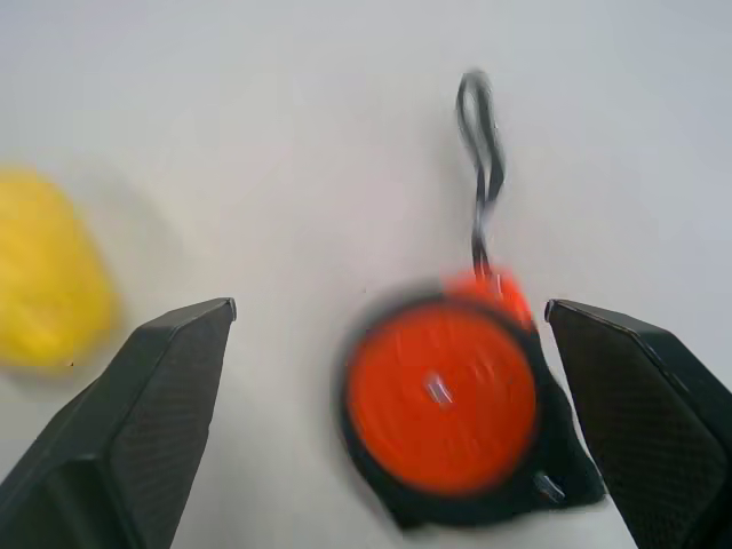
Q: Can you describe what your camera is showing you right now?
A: I see a tape measure with a dark wrist strap lying on a plain, pale surface. A blurry yellow object is partly in view at the left edge. My two dark gripper fingers reach in from the lower corners.
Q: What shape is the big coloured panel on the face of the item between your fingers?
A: Round, like a disc
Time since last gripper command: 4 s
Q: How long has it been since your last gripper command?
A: It has been 4 s since my last gripper command.
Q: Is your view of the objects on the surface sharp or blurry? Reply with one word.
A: Blurry
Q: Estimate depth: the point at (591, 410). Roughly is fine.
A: about 84 millimeters
